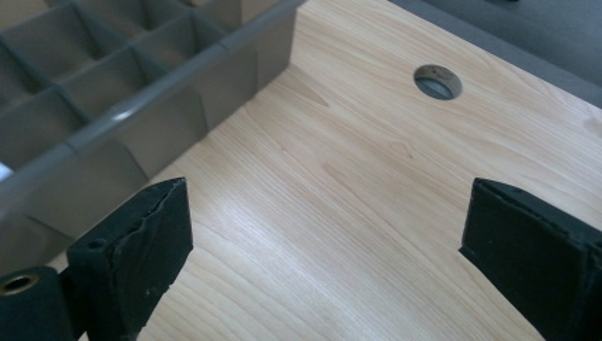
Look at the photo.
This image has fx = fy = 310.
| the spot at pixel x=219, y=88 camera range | 22.4 centimeters |
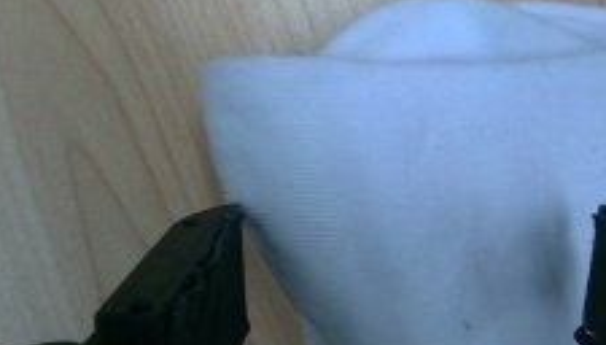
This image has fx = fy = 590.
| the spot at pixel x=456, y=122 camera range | 8.8 centimeters |
